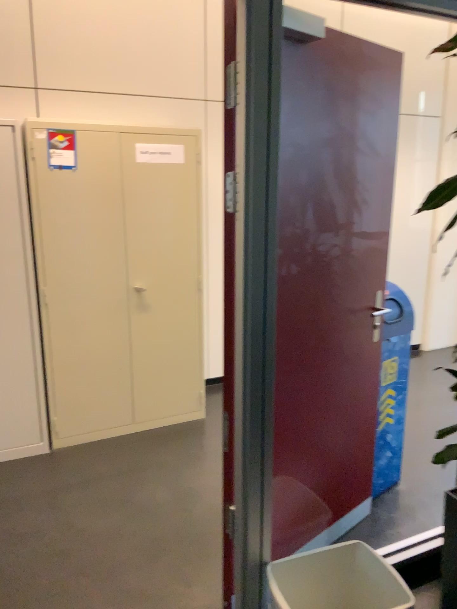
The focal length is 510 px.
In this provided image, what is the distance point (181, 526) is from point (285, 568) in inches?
31.4

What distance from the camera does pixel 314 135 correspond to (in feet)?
5.92

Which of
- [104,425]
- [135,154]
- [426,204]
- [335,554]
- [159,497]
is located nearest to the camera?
[426,204]

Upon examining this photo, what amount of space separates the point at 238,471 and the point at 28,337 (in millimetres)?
1720

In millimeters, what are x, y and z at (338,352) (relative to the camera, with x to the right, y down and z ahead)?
(455, 224, 2098)

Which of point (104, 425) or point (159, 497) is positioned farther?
point (104, 425)

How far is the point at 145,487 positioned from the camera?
8.79 ft

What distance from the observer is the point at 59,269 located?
9.53 ft

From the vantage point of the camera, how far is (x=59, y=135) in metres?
2.76

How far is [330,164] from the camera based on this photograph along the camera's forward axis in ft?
6.15

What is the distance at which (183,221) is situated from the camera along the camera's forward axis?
3.18m

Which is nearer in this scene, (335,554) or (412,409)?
(335,554)

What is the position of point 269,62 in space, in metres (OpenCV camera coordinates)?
(0.12, -0.66, 1.41)

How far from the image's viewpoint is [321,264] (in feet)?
6.35

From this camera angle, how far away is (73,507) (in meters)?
2.52

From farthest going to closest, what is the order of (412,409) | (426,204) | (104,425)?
(412,409)
(104,425)
(426,204)

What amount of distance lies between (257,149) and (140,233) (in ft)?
5.65

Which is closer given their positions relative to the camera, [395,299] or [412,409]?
[395,299]

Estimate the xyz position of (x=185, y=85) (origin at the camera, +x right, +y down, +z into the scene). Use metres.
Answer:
(-0.29, -1.45, 3.48)

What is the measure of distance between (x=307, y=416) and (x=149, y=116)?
232 centimetres

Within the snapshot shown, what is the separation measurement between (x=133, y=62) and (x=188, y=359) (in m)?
1.97

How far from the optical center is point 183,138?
3.06 metres

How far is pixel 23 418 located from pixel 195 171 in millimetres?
1825
